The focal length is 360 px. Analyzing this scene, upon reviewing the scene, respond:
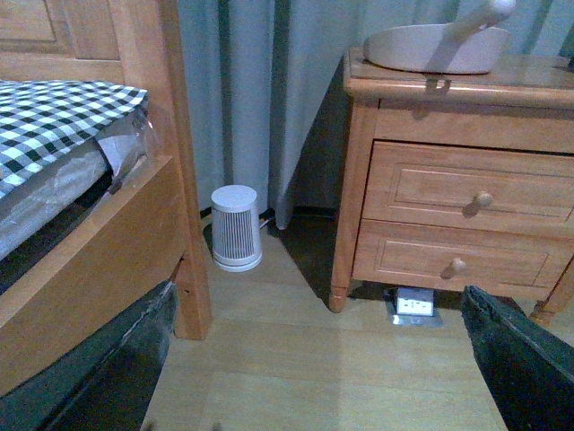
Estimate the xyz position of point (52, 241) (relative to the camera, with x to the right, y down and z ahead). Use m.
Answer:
(-0.215, 0.020, 0.325)

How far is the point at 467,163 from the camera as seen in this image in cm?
56.6

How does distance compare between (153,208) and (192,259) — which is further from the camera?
(192,259)

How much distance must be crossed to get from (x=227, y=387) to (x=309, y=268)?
0.371m

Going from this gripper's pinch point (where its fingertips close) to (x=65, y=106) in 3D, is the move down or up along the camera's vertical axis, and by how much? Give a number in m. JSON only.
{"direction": "up", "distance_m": 0.138}

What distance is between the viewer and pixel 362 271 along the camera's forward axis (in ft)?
2.379

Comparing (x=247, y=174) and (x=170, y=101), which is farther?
(x=247, y=174)

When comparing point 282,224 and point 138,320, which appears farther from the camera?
point 282,224

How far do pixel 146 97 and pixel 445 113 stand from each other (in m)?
0.420

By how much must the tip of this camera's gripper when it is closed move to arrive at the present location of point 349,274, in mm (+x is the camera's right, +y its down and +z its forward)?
(119, 88, 629)

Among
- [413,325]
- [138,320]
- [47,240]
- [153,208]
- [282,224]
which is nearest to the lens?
[138,320]

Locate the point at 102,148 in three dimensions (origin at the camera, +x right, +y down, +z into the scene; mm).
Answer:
(-196, -77, 380)

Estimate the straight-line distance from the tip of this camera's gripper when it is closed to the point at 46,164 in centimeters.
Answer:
30.5

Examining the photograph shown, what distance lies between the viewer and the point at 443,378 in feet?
2.204

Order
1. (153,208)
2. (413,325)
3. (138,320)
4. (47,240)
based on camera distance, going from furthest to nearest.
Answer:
(413,325) → (153,208) → (47,240) → (138,320)

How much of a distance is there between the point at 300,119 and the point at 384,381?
608 millimetres

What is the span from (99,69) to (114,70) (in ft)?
0.070

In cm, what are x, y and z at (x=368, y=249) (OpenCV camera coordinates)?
(15.6, 5.5, 68.7)

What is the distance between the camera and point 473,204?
599mm

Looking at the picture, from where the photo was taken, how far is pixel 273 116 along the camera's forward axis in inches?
35.37

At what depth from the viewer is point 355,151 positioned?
58.0cm

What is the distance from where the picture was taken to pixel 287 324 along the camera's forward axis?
0.777 m

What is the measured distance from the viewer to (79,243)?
31.4cm

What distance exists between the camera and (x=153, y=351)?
3.33 inches

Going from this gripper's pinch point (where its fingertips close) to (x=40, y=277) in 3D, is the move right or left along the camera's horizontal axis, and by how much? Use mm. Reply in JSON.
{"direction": "left", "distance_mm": 201}

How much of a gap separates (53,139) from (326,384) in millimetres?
584

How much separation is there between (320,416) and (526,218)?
484 millimetres
